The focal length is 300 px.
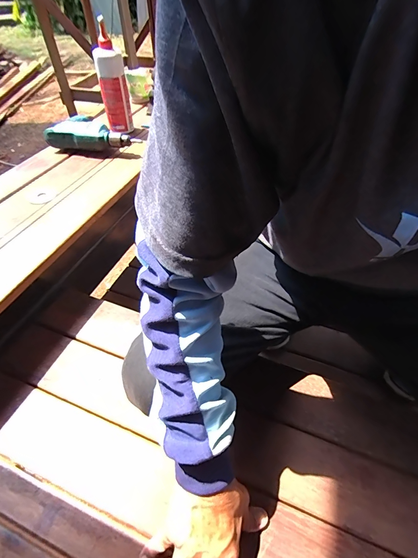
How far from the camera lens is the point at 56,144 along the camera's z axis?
73.9cm

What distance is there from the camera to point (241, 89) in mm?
134

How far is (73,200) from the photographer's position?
61.7 centimetres

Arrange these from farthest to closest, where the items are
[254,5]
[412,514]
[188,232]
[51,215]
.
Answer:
1. [51,215]
2. [412,514]
3. [188,232]
4. [254,5]

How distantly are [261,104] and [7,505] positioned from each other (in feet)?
1.653

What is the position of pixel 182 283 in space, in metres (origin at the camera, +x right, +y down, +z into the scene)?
(-0.021, 0.004, 0.240)

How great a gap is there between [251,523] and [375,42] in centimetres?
44.7

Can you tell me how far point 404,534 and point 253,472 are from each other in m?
0.182

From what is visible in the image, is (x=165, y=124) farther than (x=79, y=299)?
No

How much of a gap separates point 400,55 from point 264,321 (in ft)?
1.056

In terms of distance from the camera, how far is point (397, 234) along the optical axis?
0.580 ft

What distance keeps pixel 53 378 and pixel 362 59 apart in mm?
534

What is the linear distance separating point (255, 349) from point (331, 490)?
0.646ft

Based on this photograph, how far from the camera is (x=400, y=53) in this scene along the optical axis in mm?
121

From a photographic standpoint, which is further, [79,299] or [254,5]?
[79,299]

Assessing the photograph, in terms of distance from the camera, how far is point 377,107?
13.6 centimetres

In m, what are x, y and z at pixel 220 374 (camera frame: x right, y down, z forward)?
(0.011, 0.093, 0.290)

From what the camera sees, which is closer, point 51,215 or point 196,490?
point 196,490

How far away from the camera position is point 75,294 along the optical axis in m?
0.616

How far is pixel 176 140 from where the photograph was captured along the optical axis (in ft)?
0.553

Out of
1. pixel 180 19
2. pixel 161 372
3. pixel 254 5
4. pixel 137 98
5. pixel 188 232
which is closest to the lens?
pixel 254 5

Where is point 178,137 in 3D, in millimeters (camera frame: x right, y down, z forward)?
(-17, -79, 167)

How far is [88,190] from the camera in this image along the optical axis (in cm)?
63.6
